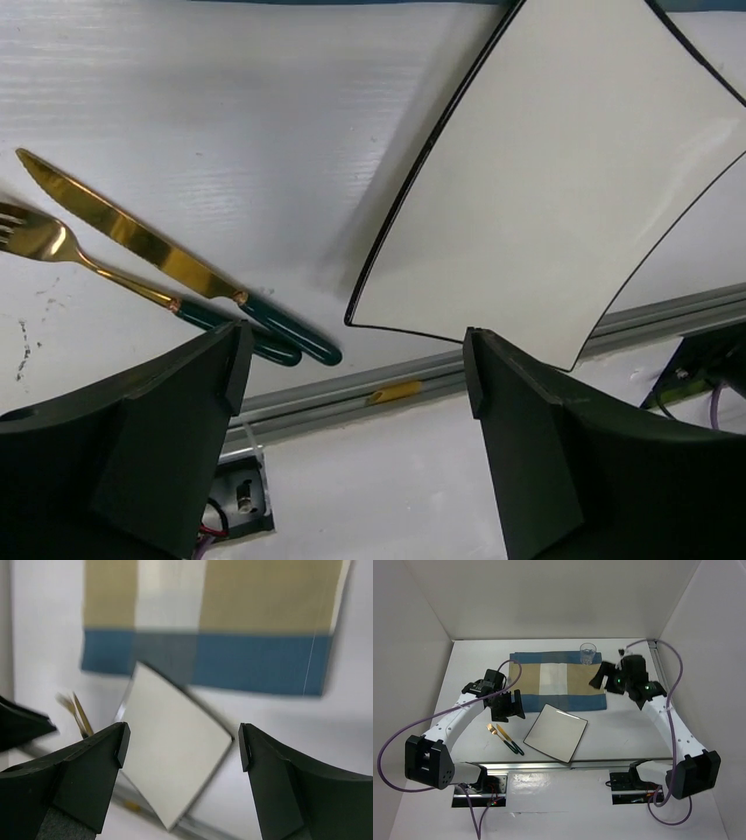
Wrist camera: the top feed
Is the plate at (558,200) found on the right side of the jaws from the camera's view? yes
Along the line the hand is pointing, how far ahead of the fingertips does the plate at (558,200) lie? Roughly 14.8 centimetres.
